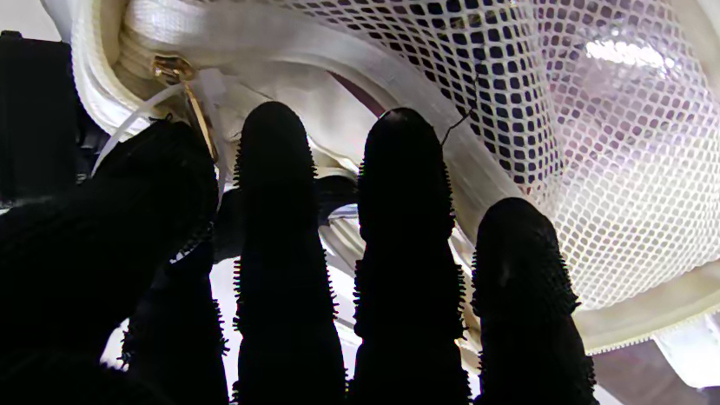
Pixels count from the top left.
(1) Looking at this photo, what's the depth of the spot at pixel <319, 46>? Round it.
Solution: I'd say 11cm.
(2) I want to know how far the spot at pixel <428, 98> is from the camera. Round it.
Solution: Somewhere near 12cm.
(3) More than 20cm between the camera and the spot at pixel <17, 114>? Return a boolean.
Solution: False
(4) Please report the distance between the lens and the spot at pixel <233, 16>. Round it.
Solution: Maybe 11cm.
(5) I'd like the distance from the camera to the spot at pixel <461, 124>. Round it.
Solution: Roughly 12cm.
